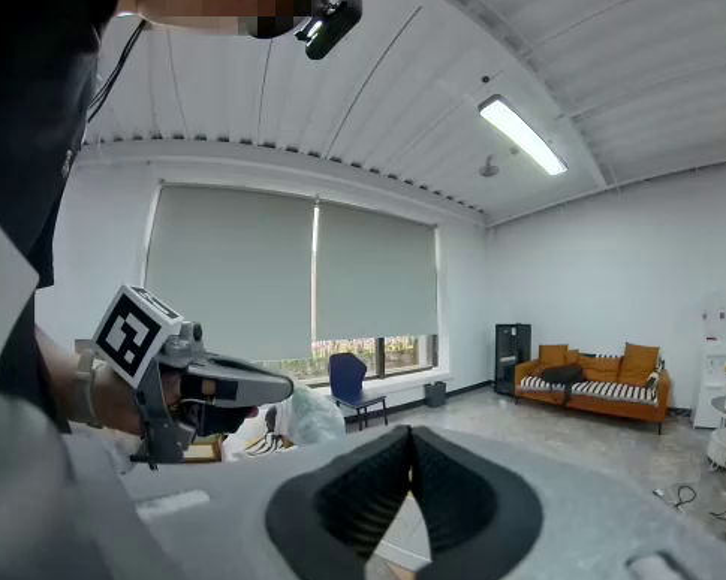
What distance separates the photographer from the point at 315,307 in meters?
2.57

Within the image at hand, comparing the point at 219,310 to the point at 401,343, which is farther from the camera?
the point at 401,343

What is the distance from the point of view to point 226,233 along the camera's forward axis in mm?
2337

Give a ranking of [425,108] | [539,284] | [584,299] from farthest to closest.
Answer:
[539,284] → [584,299] → [425,108]

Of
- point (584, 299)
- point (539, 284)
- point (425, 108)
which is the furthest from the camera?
point (539, 284)

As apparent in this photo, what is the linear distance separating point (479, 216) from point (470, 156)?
4.933ft

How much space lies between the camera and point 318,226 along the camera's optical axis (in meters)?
2.69

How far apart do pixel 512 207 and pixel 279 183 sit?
3.32 meters

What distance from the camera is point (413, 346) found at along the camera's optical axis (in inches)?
124.79

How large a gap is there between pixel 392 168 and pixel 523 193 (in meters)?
1.92

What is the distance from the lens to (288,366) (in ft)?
8.16

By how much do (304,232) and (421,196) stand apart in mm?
1629

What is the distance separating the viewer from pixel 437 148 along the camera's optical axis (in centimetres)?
216.3

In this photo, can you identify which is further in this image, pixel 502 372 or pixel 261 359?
pixel 502 372

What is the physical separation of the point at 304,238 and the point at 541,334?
135.91 inches

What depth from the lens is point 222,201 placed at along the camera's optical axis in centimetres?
234.5

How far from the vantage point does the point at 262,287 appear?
2.41 meters

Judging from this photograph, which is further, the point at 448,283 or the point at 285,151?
the point at 448,283

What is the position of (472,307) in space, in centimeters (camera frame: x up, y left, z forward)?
(-25.2, -170.9, 326.0)

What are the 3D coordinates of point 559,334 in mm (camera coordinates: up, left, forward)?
(-563, -2671, 2340)

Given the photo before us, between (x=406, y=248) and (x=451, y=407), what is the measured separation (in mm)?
2241

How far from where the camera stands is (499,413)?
6.908 ft

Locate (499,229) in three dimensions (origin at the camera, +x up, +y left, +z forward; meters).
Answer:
(1.106, -2.300, 3.411)
